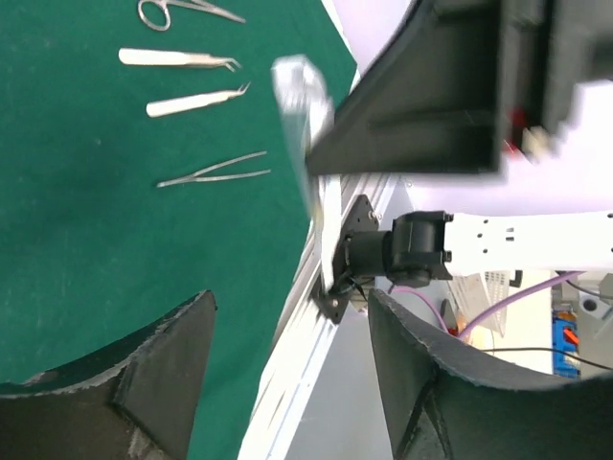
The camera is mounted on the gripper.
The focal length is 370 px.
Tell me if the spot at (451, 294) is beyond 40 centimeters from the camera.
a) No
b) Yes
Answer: b
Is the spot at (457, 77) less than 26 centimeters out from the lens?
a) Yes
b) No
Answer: a
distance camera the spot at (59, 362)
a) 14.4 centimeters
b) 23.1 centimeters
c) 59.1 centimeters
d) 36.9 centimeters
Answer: b
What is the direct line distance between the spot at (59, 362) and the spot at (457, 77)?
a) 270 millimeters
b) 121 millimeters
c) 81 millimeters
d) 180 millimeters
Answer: a
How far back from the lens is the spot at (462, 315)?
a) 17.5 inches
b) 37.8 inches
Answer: b
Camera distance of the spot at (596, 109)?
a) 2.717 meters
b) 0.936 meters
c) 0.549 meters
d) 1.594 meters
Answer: c
